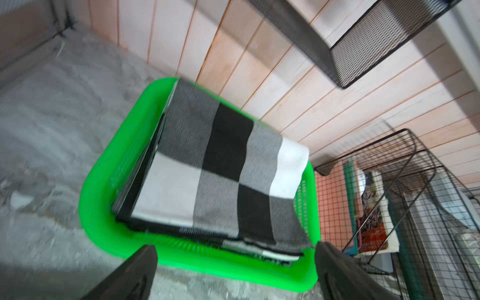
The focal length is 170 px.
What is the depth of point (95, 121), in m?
0.292
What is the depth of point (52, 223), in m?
0.220
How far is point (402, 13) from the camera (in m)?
0.189
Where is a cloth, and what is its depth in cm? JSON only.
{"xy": [217, 179], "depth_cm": 29.9}
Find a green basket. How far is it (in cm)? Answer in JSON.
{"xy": [180, 253], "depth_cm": 19.9}
